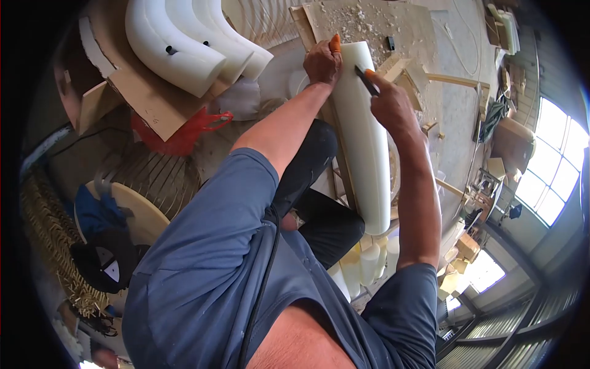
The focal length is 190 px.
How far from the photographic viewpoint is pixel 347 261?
1.159 m

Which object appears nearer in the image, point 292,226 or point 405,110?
point 405,110

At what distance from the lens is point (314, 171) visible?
0.407m

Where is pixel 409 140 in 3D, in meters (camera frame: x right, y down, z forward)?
(0.156, -0.078, 0.258)

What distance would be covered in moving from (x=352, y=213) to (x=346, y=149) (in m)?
0.253

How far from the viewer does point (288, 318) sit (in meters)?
0.171

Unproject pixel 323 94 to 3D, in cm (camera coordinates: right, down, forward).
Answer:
(2.9, -19.7, 35.1)

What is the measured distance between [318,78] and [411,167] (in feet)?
0.828

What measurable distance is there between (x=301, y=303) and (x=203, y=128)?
58.8cm

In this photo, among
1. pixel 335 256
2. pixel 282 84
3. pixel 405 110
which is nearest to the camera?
pixel 405 110

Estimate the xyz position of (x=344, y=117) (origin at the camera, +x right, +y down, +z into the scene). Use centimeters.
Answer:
(8.8, -18.5, 44.5)

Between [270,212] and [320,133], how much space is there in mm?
197

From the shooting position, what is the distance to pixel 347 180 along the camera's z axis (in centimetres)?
61.3

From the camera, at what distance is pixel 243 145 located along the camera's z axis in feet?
0.834

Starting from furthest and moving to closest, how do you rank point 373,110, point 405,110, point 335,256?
1. point 335,256
2. point 373,110
3. point 405,110

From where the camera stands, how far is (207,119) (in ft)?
1.641

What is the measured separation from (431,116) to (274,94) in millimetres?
703

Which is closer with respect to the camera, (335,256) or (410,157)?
(410,157)

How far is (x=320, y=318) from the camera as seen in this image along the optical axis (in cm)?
19.8

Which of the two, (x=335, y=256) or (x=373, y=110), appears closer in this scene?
(x=373, y=110)

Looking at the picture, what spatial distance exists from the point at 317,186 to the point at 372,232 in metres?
0.442

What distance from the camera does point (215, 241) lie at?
6.19 inches

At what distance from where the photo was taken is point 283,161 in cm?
30.4
